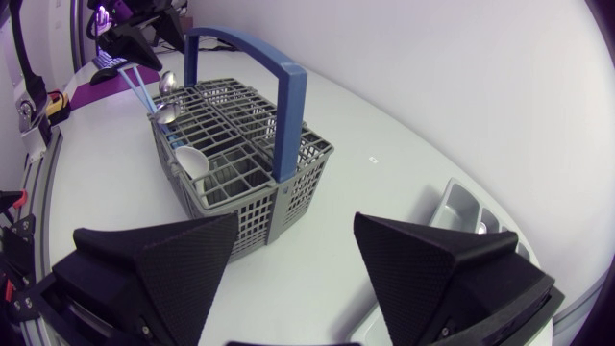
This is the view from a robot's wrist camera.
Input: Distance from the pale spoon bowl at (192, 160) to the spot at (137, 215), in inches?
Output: about 7.0 in
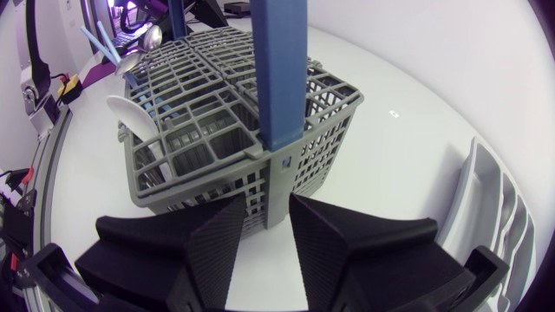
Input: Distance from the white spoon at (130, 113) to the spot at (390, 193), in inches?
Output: about 10.4 in
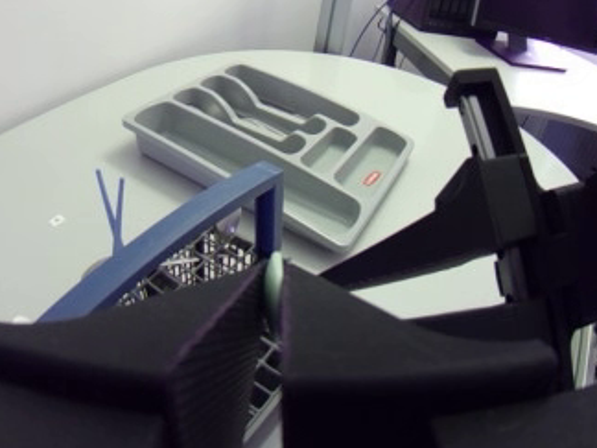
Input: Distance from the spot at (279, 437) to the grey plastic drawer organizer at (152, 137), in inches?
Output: about 15.6 in
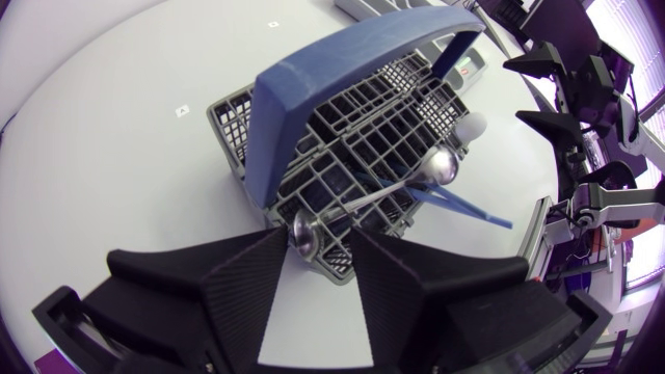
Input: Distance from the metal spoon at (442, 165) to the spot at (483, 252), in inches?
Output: about 10.5 in
